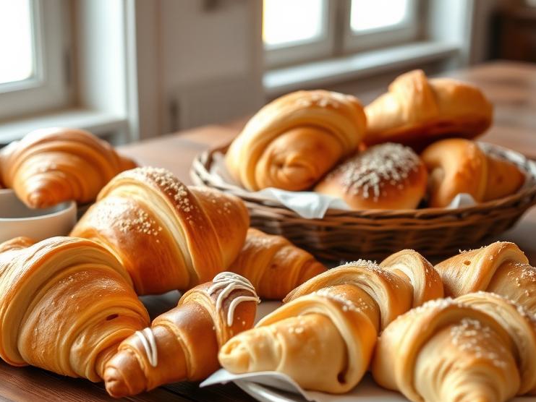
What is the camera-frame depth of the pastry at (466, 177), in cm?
103.3
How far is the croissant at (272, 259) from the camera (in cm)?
84.5
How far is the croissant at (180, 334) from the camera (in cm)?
65.3
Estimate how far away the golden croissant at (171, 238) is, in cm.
80.5
